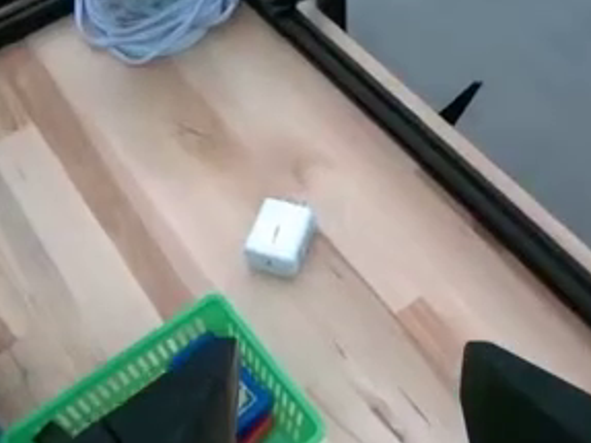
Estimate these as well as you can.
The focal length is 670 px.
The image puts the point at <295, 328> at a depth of 45.8cm.
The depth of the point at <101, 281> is 48.8cm.
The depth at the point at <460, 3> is 196.4cm.
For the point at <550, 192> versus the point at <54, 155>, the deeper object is the point at <550, 192>.
